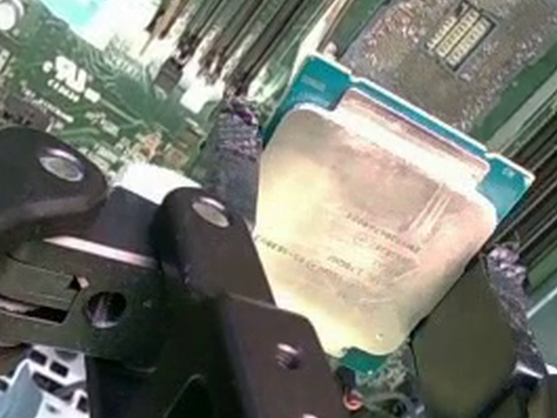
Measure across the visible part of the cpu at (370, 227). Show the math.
Real size ≈ 4.2 cm
Endpoints: (260, 162), (457, 279)
Size in pixels = √((457 - 260)² + (279 - 162)²) = 229 px
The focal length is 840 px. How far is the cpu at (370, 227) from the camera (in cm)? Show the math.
Distance from the camera = focal length · real size / size in pixels = 840 · 4.2 / 229 = 15.4 cm
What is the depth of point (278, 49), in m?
0.267
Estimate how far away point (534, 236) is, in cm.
30.4
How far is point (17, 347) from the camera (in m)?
0.102
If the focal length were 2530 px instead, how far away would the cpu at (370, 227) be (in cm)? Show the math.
Distance from the camera = focal length · real size / size in pixels = 2530 · 4.2 / 229 = 46.4 cm
